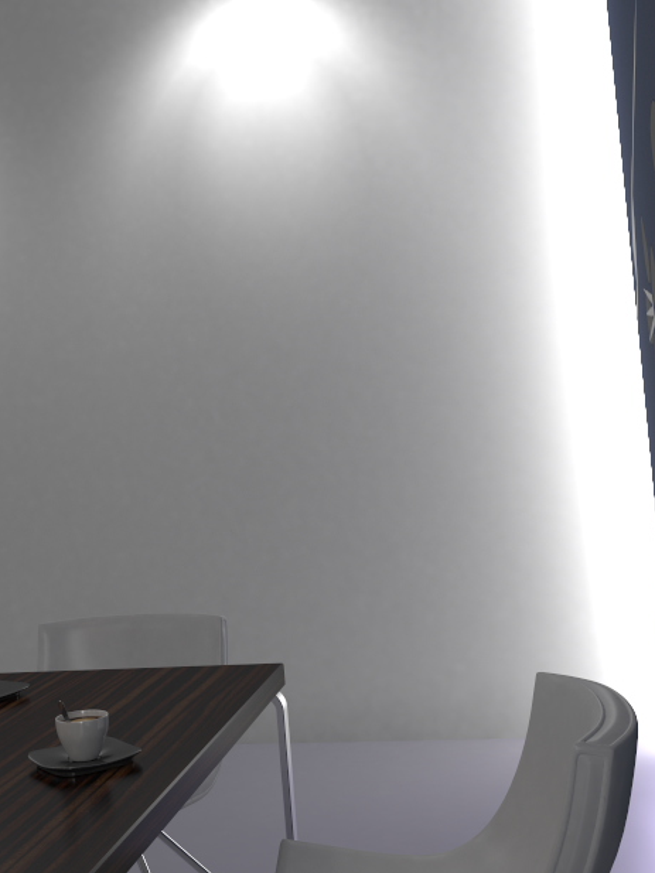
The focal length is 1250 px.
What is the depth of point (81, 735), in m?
1.898
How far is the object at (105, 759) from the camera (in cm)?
192.2
